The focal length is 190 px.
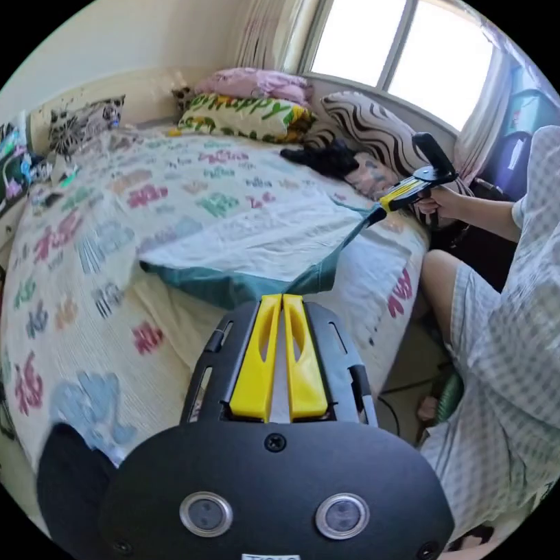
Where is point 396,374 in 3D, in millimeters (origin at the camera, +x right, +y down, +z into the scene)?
(608, 482, 816)

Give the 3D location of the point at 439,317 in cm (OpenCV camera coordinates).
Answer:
(45.6, 9.9, 42.9)

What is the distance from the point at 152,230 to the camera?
1.200 feet

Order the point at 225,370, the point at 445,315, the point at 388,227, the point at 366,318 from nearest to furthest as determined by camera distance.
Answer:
the point at 225,370, the point at 366,318, the point at 445,315, the point at 388,227

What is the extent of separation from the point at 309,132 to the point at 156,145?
94.0cm

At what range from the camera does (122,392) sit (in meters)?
0.179

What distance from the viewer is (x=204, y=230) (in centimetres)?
38.9

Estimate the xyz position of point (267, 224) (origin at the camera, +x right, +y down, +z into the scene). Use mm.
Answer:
(-29, -129, 438)

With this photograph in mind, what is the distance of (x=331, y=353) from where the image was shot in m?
0.078

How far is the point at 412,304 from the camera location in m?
0.423

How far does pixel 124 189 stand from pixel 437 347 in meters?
1.803

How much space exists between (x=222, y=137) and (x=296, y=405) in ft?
4.260

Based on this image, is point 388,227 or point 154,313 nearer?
point 154,313

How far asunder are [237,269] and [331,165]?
70.4cm

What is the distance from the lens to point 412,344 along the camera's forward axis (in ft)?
3.139

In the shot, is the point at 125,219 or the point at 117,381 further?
the point at 125,219

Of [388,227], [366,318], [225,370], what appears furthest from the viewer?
[388,227]

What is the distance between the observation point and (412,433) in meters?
0.597

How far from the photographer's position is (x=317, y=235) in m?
0.453

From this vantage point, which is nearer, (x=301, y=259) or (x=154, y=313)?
(x=154, y=313)

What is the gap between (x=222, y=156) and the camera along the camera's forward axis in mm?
698

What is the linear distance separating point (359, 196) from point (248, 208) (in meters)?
0.483

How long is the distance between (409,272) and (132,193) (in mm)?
836
